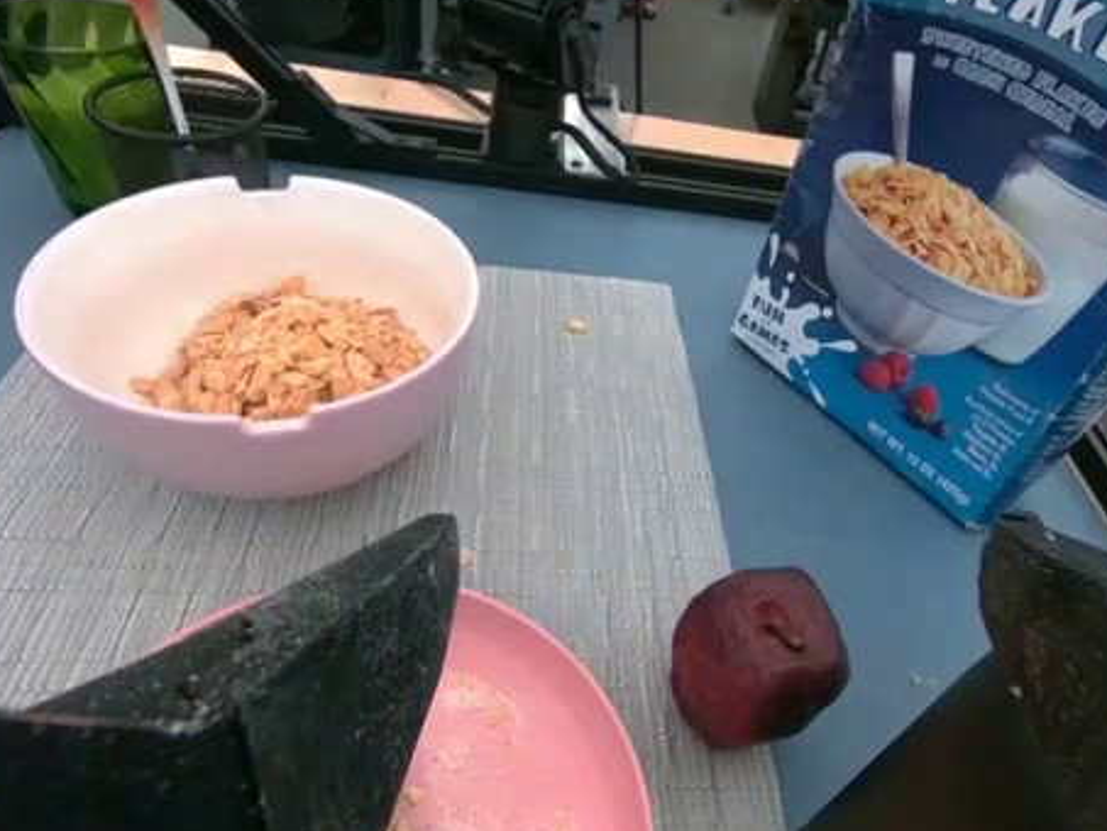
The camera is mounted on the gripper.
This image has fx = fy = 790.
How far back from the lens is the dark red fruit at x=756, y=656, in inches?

~10.7 in

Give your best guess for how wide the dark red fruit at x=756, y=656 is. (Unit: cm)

~6.8 cm

